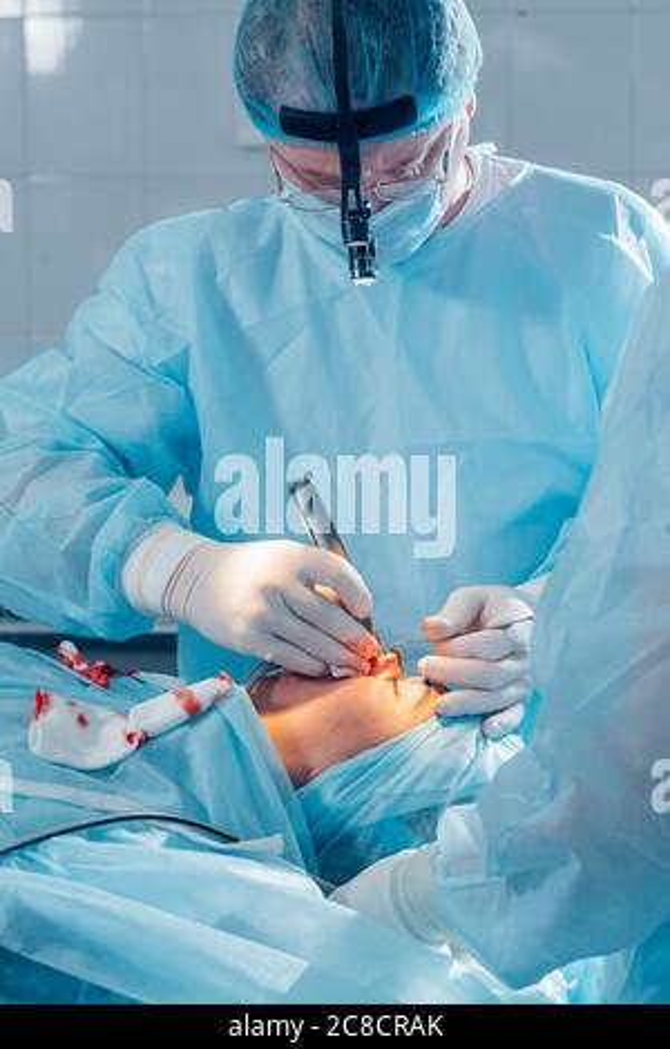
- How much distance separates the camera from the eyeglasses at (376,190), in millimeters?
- 2047mm
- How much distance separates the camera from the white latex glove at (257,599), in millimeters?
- 2001mm
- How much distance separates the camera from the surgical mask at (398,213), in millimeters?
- 2067mm
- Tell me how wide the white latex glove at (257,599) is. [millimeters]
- 90mm
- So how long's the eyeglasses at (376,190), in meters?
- 0.133m
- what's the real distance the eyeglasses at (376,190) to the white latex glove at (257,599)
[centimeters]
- 33.3cm
